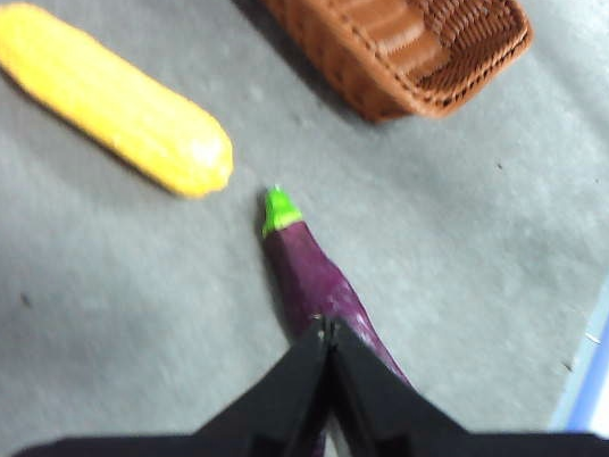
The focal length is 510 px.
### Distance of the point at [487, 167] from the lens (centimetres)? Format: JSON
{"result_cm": 40.0}

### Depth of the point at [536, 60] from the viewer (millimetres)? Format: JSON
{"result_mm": 510}

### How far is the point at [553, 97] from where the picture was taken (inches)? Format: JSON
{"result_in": 19.4}

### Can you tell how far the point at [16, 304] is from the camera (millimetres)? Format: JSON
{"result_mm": 225}

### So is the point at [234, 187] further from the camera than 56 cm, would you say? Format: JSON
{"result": false}

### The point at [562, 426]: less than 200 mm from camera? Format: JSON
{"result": false}

